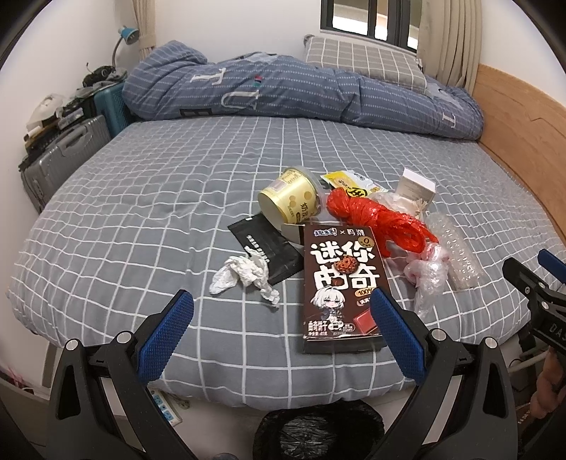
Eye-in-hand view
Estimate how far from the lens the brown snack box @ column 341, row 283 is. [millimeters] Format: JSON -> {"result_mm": 230}
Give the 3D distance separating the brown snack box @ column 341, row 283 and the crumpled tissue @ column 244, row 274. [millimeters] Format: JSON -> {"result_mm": 117}
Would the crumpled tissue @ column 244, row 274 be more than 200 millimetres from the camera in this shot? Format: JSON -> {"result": true}
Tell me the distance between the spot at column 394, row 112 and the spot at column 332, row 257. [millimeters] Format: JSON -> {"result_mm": 817}
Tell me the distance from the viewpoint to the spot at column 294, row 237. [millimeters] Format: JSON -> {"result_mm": 334}
